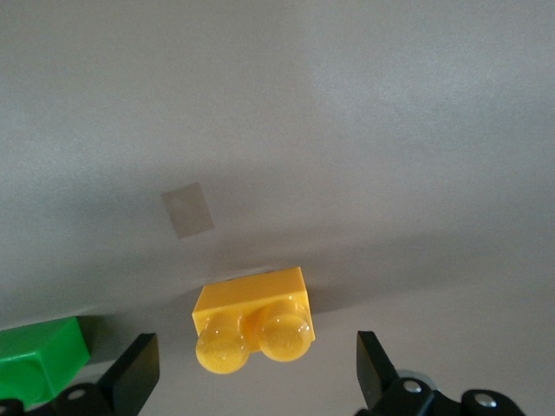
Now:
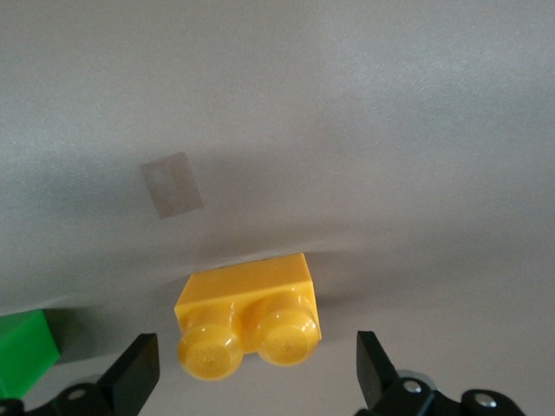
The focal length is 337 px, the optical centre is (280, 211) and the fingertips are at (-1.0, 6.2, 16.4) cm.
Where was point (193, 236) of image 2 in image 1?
[206, 252]
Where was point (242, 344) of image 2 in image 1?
[249, 344]
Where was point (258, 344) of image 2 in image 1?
[262, 343]
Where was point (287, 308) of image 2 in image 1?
[285, 313]
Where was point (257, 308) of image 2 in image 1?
[260, 314]
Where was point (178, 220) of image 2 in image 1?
[193, 239]
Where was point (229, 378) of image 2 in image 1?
[239, 371]
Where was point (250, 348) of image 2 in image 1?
[255, 347]
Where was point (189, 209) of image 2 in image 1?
[202, 230]
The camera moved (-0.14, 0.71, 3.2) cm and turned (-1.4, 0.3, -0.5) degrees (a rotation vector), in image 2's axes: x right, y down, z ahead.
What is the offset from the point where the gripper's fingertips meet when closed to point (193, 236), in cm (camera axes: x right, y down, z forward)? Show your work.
In image 1: (206, 252)
Lens distortion: small
With the camera's turn undone = (206, 252) rotated by (1.4, -0.3, 0.5) degrees = (204, 243)
Parallax in x = 204 - 193 = 11 px
Pixels from centre = 204 - 280 = -76 px
Depth = (focal length * move right - pixels from centre * move ahead) / parallax = (337 * (-0.14) - (-76) * 3.2) / 11 = (-47.18 - (-243.2)) / 11 = 196.02 / 11 = 17.8 cm
Right of the camera = (x - centre x) * depth / focal length = (193 - 280) * 17.8 / 337 = -4.6 cm
Down from the camera = (y - centre y) * depth / focal length = (236 - 211) * 17.8 / 337 = 1.3 cm
Offset = (right, down, depth) - fingertips = (-4.6, 1.3, 17.8) - (-1.0, 6.2, 16.4) = (-3.6, -4.9, 1.4) cm
If I closed now, would that point be between the fingertips? no
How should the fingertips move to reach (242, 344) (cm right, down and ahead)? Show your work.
In image 1: (249, 344)
Lens distortion: small
With the camera's turn undone = (249, 344) rotated by (1.4, -0.3, 0.5) degrees = (246, 334)
Parallax in y = 334 - 344 = -10 px
Pixels from centre = 334 - 211 = 123 px
Depth = (focal length * move down - pixels from centre * move ahead) / parallax = (337 * 0.71 - 123 * 3.2) / (-10) = (239.27 - 393.6) / (-10) = -154.33 / (-10) = 15.4 cm
Right of the camera = (x - centre x) * depth / focal length = (242 - 280) * 15.4 / 337 = -1.7 cm
Down from the camera = (y - centre y) * depth / focal length = (344 - 211) * 15.4 / 337 = 6.1 cm
Offset = (right, down, depth) - fingertips = (-1.7, 6.1, 15.4) - (-1.0, 6.2, 16.4) = (-0.7, -0.1, -1.0) cm
If I closed now, would that point be between the fingertips? yes
